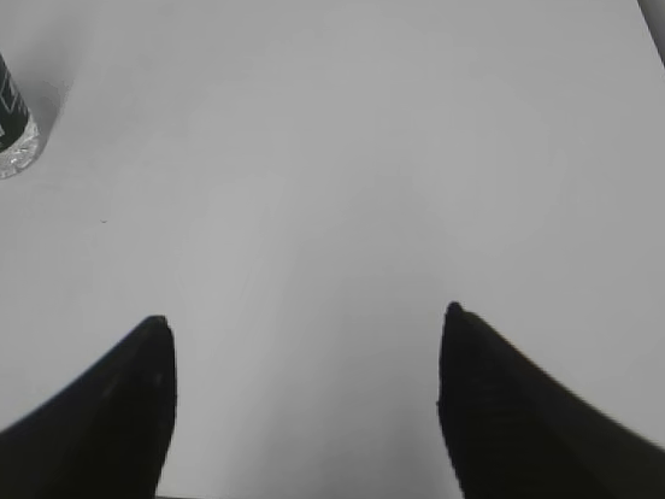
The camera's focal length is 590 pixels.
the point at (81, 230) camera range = 38.5 cm
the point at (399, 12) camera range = 53.2 cm
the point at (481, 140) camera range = 45.0 cm
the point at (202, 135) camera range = 43.7 cm
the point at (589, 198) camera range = 42.4 cm
